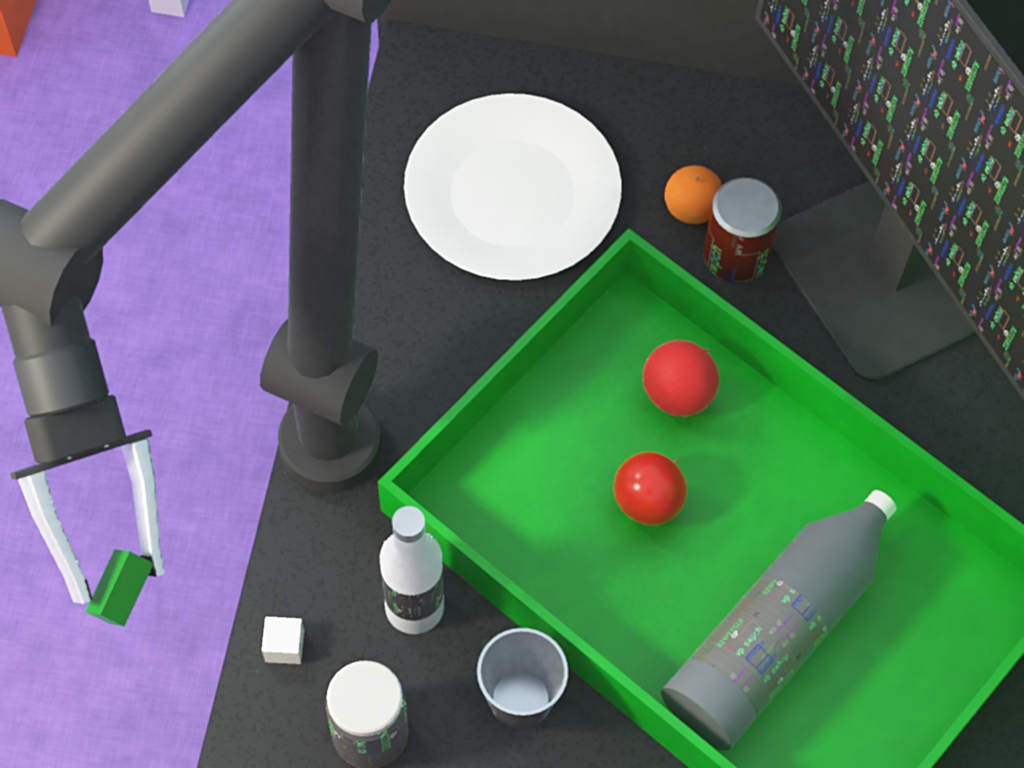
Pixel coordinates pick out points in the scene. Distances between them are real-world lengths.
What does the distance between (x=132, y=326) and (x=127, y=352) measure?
0.043 metres

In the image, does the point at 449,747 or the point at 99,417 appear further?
the point at 449,747

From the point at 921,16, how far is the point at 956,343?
18.02 inches

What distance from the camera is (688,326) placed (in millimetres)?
2285

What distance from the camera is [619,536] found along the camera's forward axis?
2.175 m

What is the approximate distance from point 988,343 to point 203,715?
4.009 ft

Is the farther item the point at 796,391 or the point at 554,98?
the point at 554,98

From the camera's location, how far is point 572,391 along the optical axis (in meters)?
2.248

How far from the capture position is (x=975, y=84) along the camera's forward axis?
191.4 centimetres

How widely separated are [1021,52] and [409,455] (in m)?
0.820

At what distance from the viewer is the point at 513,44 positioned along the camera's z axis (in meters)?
2.449

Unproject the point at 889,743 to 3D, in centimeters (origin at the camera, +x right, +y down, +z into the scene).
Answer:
(37.8, 36.0, 208.2)

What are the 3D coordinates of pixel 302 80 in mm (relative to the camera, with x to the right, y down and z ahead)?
(-170, -247, 1689)

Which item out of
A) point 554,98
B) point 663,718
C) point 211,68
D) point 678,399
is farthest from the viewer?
point 554,98

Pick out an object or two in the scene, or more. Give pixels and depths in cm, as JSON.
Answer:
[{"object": "jar", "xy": [367, 715], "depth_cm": 196.2}, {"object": "monitor", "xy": [930, 174], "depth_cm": 207.5}]

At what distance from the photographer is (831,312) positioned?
2.288 metres

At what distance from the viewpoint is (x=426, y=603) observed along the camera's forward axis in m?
2.055

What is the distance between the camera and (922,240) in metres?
2.157
